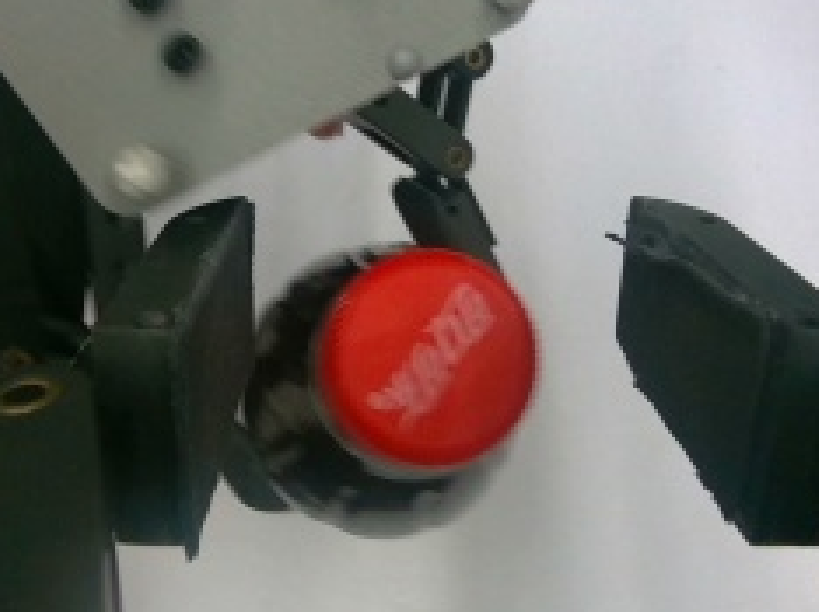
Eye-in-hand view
### Estimate the camera's range to the red cap at (425,375).
Options: 5cm | 52cm | 11cm | 24cm
11cm

### 6cm wide hole, the red cap at (425,375) pass or not
Options: Yes | No
Yes

